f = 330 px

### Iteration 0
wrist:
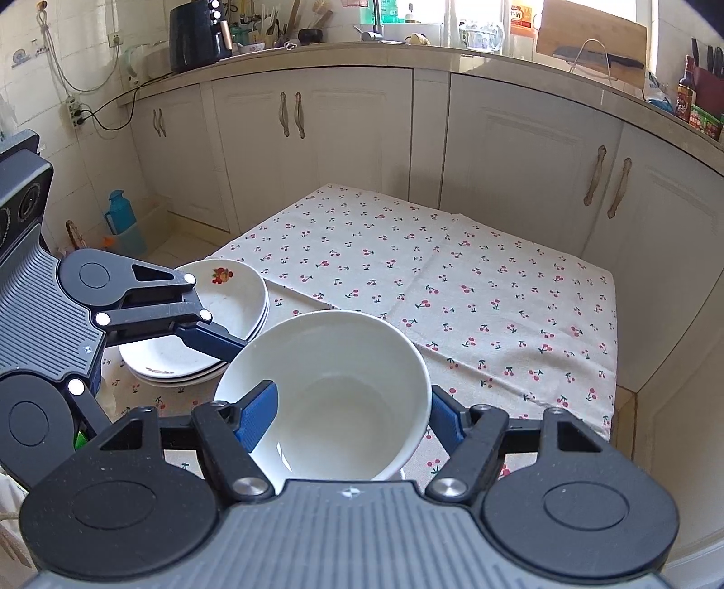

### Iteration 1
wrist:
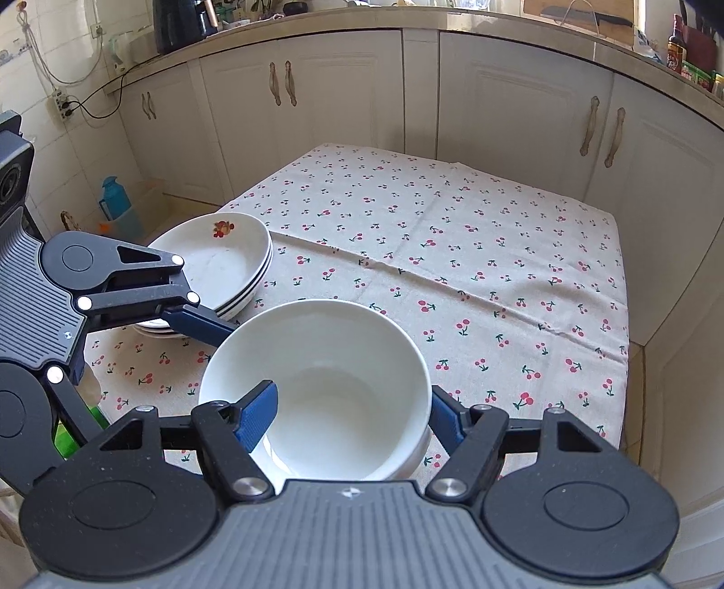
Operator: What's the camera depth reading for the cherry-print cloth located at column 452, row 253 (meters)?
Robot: 0.362
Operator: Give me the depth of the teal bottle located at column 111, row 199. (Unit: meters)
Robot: 1.285
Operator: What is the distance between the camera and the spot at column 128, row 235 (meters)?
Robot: 1.388
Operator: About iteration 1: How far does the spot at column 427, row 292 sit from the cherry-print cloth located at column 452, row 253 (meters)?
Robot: 0.073
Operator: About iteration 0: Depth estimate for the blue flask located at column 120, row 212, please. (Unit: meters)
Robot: 1.337
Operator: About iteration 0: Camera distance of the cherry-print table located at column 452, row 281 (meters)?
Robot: 0.415
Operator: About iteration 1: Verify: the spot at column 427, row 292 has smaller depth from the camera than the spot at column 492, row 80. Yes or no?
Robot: yes
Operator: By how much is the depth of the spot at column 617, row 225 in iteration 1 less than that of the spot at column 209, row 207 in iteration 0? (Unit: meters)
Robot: 0.785
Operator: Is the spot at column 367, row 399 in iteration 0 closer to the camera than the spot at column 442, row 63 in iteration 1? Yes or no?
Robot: yes
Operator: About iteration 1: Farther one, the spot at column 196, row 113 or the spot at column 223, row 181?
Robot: spot at column 223, row 181
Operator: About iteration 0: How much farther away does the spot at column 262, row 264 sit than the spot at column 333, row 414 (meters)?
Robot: 0.299
